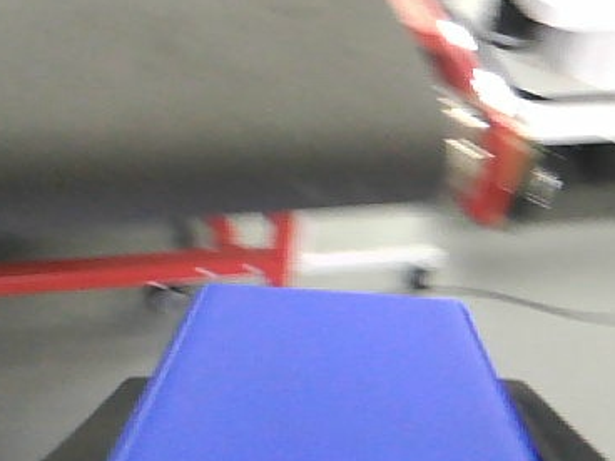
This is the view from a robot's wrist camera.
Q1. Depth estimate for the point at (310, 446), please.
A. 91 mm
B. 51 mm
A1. A

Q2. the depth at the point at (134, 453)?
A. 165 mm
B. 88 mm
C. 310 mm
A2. B

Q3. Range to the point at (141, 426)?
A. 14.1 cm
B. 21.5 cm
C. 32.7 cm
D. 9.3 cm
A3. D

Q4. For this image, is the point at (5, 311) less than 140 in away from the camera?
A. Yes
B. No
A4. A

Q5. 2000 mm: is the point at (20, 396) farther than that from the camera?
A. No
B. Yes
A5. A

